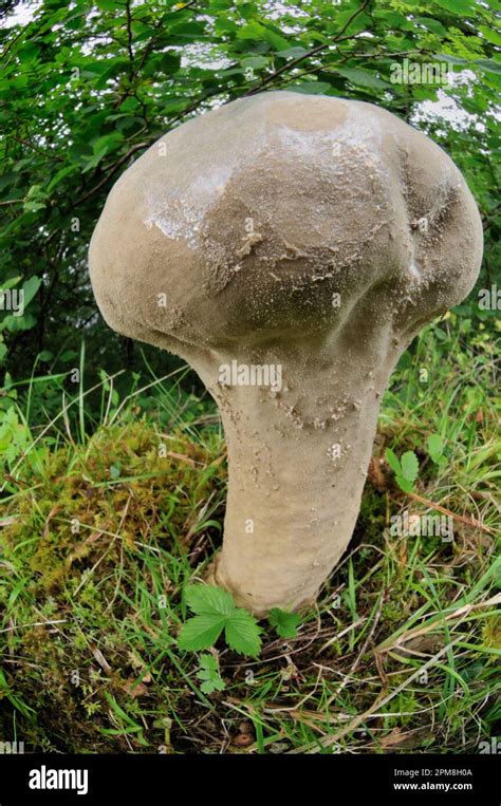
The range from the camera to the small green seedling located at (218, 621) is 25 cm.
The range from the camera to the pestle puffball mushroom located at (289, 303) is 20 cm.
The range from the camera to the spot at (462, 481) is 31 cm.
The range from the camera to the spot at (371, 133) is 20 cm.
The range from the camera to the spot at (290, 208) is 19 cm.
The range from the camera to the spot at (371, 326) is 22 cm.
